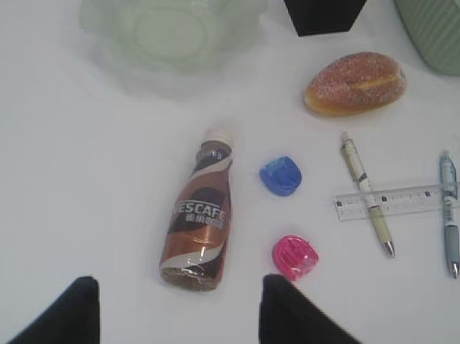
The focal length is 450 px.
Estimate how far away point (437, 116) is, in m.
0.539
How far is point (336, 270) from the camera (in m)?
0.448
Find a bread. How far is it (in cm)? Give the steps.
Location: (364, 81)
Endpoints: (345, 57), (362, 112)
Span in pixels = √((362 - 345)² + (112 - 57)²) = 58 px
Actual span ≈ 6.3 cm
Distance from the camera = focal length · actual span / span in pixels = 450 · 6.3 / 58 = 48.9 cm
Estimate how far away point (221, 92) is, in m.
0.535
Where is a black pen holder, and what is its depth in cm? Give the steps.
Location: (319, 8)
Endpoints: (288, 10), (359, 10)
Span in pixels = 359 - 288 = 71 px
Actual span ≈ 8.7 cm
Distance from the camera = focal length · actual span / span in pixels = 450 · 8.7 / 71 = 55.1 cm
